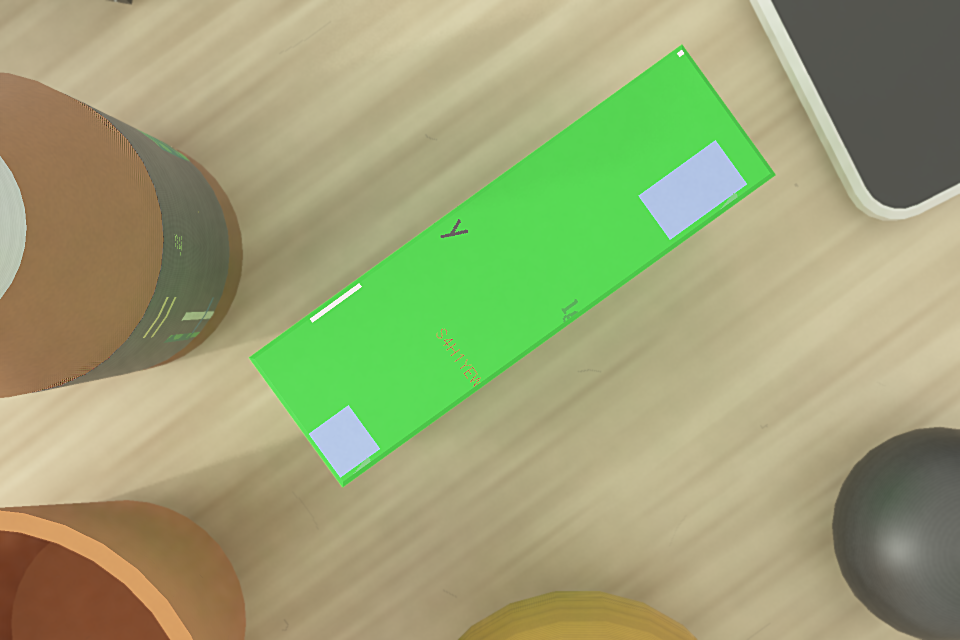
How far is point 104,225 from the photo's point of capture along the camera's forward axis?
0.618 ft

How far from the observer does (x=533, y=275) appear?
0.669 ft

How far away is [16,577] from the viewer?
26.9 centimetres

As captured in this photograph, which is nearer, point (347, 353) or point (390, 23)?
point (347, 353)

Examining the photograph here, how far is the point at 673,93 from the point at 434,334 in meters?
0.05

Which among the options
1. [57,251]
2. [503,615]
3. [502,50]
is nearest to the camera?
[57,251]

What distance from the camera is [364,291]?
0.20m

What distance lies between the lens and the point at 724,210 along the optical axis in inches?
8.03

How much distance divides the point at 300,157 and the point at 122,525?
91mm

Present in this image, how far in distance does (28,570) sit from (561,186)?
0.15 metres

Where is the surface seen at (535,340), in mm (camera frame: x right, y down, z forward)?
(9, 3, 204)

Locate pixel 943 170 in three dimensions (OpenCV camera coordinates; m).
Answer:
(0.097, -0.031, 0.266)

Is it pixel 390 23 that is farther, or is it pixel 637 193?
pixel 390 23

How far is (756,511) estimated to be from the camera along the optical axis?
27.5 cm

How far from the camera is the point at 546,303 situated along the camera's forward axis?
0.20 meters

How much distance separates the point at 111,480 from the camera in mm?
276

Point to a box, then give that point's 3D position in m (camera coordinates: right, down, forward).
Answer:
(512, 265), at (0.005, -0.009, 0.204)
